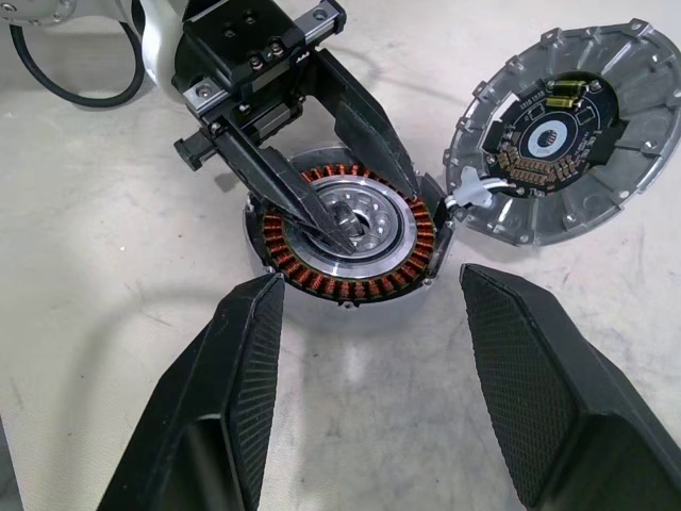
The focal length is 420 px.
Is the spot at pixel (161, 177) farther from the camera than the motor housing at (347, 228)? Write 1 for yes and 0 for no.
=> 1
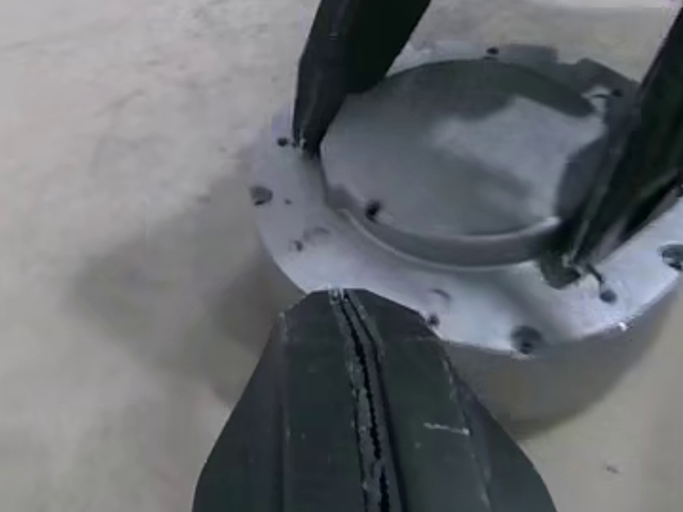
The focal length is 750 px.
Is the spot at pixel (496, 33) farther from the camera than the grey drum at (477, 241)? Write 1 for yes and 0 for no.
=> 1
